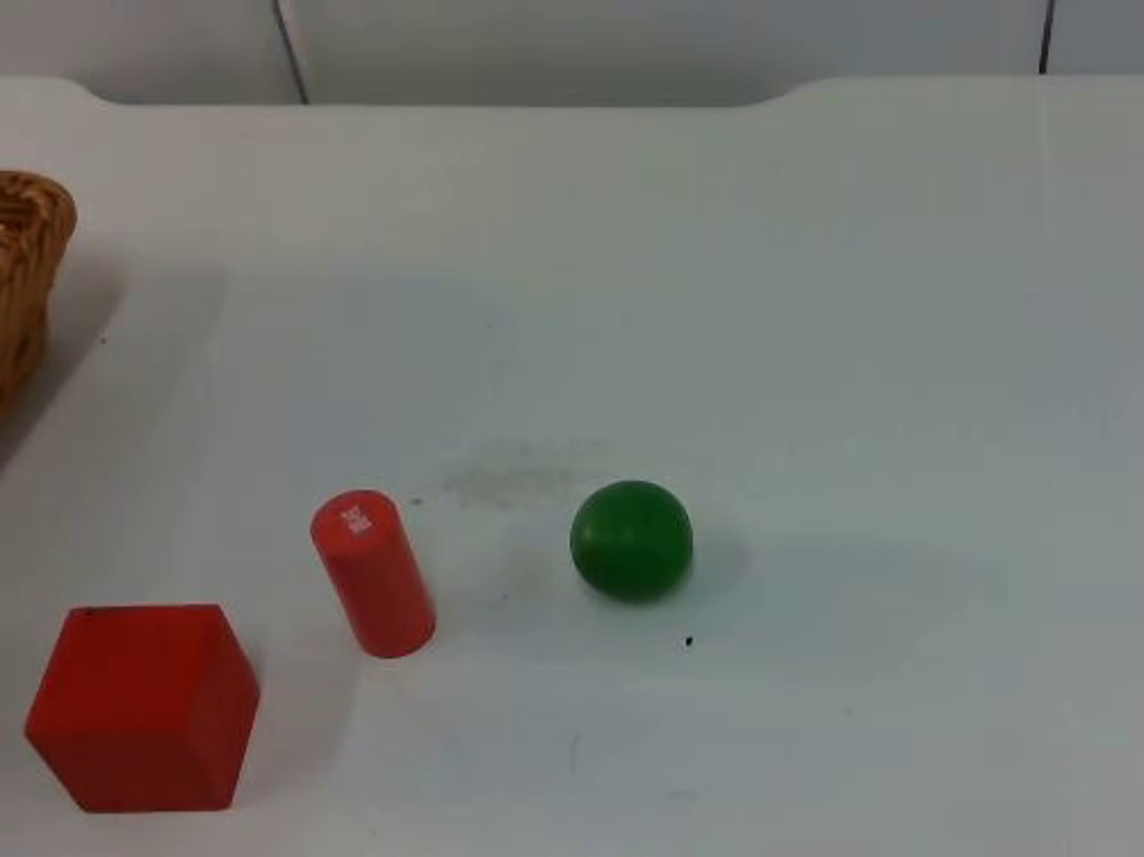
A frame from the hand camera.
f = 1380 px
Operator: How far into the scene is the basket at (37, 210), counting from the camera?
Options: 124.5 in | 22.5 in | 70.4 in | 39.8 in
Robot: 22.5 in
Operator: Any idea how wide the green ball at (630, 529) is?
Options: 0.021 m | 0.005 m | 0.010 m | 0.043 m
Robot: 0.043 m
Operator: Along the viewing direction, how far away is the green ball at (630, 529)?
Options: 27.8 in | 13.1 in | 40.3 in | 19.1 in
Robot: 19.1 in
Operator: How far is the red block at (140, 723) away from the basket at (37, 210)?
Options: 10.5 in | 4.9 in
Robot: 10.5 in
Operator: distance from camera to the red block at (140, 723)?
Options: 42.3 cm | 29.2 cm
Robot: 42.3 cm
